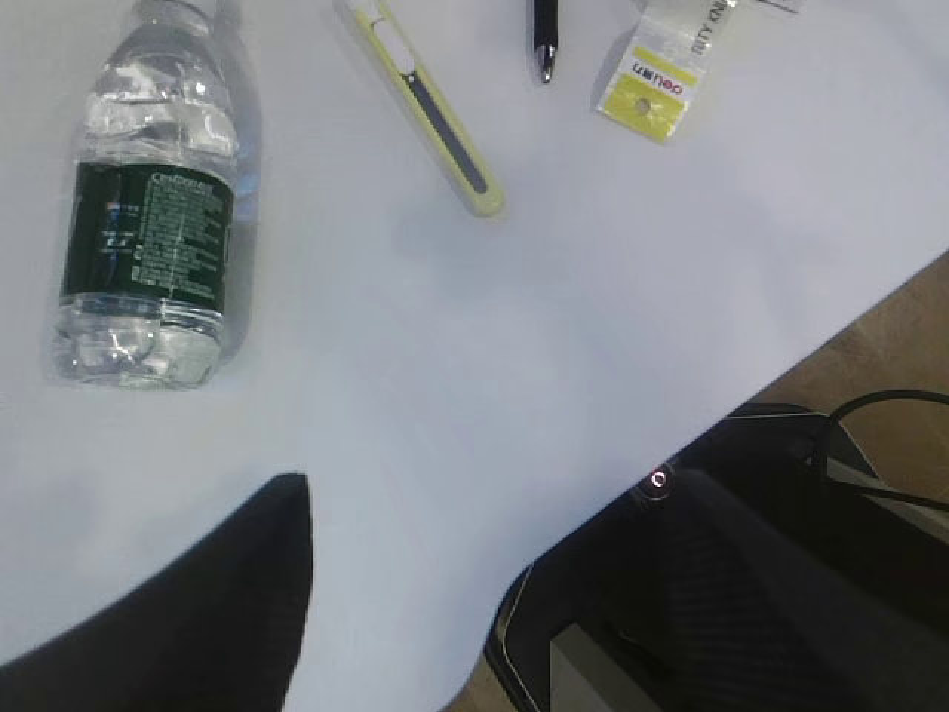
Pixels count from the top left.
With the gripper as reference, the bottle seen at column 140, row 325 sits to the left.
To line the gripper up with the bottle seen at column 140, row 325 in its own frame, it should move 12.7 centimetres to the left and 2.3 centimetres down.
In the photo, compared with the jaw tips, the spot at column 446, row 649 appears lower.
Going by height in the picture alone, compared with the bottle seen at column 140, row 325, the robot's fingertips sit lower.
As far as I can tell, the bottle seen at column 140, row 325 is 27.2 centimetres from the camera.
